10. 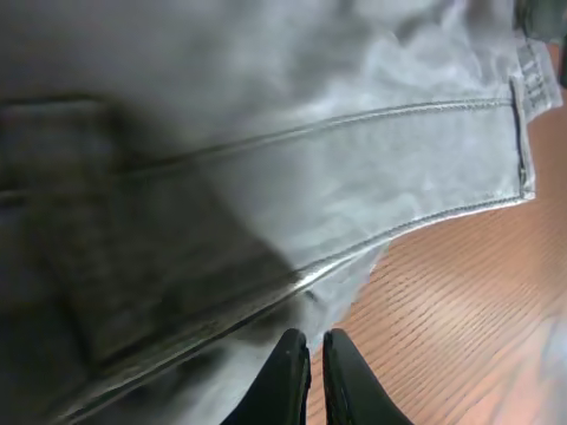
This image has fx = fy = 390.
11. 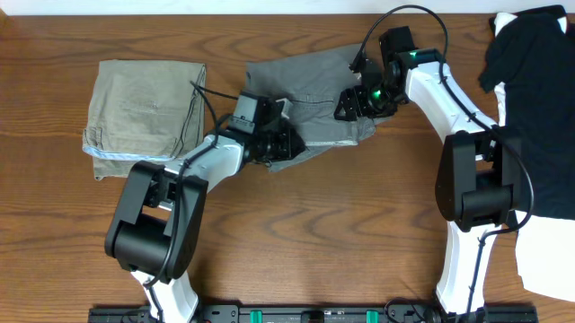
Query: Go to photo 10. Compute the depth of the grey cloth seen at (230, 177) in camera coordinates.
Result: 7.6 centimeters
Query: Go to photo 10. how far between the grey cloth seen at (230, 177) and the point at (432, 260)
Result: 14.5 centimeters
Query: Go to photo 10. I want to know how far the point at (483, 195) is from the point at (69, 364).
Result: 13.3 centimeters
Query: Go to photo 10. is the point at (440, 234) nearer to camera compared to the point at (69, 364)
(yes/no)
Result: no
